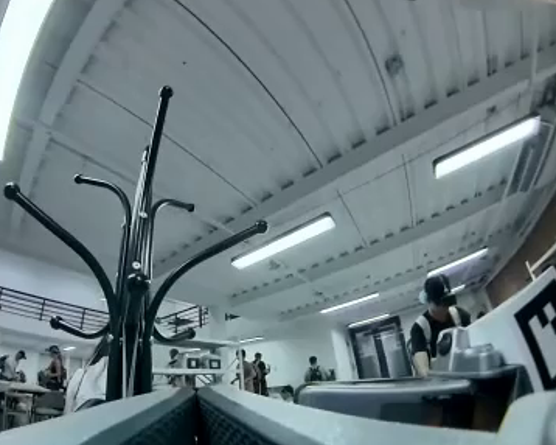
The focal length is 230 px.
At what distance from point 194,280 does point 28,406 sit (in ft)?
11.583

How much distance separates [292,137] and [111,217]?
1.836 meters

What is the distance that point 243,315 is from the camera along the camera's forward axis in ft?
13.114

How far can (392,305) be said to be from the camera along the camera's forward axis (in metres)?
4.557

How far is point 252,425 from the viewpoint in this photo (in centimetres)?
5.4

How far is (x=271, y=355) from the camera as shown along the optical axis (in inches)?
153.06

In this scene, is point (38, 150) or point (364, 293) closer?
point (38, 150)

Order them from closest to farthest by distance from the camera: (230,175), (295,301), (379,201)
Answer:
(230,175)
(379,201)
(295,301)

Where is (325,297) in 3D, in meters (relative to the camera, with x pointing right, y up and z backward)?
(0.964, -1.415, -4.563)

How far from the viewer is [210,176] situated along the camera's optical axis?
1962 millimetres

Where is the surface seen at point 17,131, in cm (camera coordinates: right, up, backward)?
(-171.9, 79.6, -99.2)

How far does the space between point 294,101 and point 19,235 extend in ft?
9.682

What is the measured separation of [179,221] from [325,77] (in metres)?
1.799

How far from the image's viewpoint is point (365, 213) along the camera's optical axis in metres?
2.907

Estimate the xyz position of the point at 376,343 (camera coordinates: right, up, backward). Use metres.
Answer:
(2.295, -2.472, -4.853)

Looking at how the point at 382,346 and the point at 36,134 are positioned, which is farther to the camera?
the point at 382,346

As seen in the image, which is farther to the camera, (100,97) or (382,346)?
(382,346)

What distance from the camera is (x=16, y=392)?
4.793 ft

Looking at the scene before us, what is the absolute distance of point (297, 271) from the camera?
12.198 ft

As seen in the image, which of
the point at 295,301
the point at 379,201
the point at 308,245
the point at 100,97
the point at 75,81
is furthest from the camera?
the point at 295,301

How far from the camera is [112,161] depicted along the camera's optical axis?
5.012 feet

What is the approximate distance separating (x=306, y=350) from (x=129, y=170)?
13.483ft

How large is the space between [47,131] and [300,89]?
5.404ft
